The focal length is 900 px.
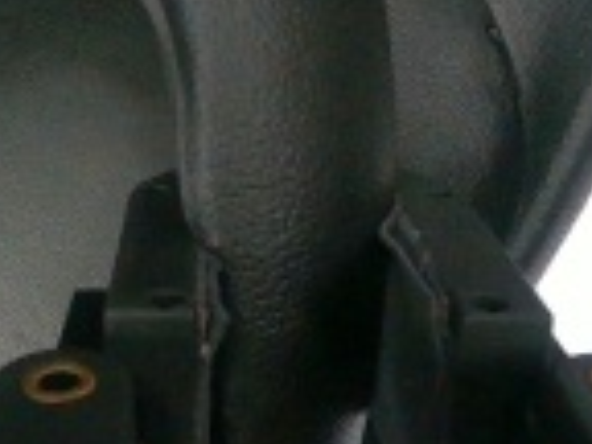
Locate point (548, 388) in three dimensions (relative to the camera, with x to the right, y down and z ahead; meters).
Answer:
(0.020, 0.013, 0.074)

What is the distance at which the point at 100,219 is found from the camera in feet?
0.373

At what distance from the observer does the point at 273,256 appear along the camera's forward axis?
84mm

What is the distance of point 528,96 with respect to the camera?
106 millimetres

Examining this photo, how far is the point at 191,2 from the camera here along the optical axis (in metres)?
0.078

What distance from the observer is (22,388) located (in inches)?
2.62

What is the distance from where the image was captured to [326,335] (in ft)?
0.287

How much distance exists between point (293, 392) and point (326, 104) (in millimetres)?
28

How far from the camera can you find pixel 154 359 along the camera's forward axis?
0.072m

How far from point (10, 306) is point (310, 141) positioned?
56 mm

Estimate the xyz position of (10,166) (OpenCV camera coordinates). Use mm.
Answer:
(-37, -7, 113)

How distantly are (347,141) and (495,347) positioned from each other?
0.91 inches

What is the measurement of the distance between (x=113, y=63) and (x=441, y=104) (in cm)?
4.0

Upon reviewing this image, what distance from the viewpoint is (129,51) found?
109mm

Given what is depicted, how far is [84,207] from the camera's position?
0.114 meters

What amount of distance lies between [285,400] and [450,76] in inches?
1.81

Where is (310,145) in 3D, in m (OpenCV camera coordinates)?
(0.001, -0.007, 0.082)
